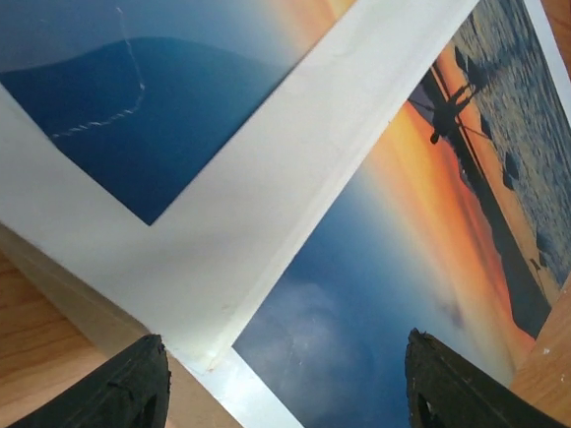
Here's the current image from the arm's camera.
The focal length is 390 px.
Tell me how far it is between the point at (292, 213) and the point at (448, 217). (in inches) Around 3.9 inches.
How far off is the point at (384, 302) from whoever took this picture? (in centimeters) Estimated at 18.4 centimeters.
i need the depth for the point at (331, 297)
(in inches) Estimated at 6.6 inches.
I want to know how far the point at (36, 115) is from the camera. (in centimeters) Close to 11.2 centimeters.
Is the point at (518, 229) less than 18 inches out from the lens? yep
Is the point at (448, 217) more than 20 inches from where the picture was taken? nope
